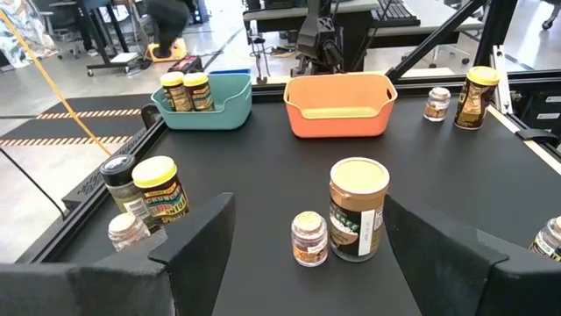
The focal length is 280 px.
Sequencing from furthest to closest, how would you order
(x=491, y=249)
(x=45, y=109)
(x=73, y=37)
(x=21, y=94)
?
(x=73, y=37) > (x=21, y=94) > (x=45, y=109) > (x=491, y=249)

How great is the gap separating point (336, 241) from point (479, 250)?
0.275 m

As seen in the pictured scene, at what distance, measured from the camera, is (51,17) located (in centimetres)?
377.5

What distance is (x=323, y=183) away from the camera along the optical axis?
45.5cm

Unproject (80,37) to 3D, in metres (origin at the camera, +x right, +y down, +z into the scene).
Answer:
(-3.000, -1.825, 4.158)

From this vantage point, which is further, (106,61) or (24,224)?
(106,61)

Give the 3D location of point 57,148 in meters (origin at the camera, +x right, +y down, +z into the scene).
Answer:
(-1.872, -0.099, 2.334)

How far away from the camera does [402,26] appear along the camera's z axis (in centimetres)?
95.4

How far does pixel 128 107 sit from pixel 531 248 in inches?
127.63

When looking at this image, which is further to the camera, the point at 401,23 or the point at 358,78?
the point at 401,23

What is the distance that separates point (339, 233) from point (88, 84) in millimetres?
4260

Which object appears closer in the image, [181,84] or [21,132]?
[181,84]

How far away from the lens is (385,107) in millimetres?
510

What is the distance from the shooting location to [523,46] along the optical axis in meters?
3.113

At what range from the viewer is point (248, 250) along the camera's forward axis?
36.3 cm

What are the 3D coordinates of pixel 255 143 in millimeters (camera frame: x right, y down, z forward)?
(-55, -34, 569)

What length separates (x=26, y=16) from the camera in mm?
4023

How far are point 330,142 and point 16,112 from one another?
12.792 ft

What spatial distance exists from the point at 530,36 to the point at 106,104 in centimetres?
491.9

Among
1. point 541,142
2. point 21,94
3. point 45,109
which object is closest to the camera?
point 541,142

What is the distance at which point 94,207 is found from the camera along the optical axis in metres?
0.438

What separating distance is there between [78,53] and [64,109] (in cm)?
216.1

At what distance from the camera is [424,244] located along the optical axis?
3.07 inches
